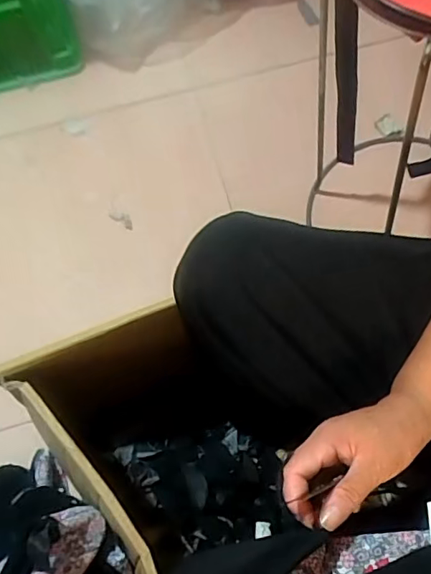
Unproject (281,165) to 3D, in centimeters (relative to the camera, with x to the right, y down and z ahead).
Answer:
(17.6, -28.7, 137.8)

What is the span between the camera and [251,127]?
4.286 ft

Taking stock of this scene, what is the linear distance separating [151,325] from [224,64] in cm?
75.3

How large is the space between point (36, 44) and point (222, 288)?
1020mm

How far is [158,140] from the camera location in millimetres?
1290

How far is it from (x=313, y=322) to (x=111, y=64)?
0.959 meters

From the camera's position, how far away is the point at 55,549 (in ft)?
1.868

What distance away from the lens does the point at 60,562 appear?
1.858 feet

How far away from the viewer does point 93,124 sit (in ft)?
4.108

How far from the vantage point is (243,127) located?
1301 millimetres

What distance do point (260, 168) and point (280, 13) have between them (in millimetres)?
316

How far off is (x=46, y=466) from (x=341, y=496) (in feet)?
1.596

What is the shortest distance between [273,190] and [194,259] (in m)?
0.956

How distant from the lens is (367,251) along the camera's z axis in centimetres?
49.9

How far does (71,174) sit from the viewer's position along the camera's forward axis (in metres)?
1.287

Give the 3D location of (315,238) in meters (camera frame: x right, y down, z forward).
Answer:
(0.097, -0.042, 0.501)

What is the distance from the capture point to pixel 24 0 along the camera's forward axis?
121.2cm

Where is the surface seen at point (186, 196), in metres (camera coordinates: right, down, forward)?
(-0.053, -0.202, 1.372)
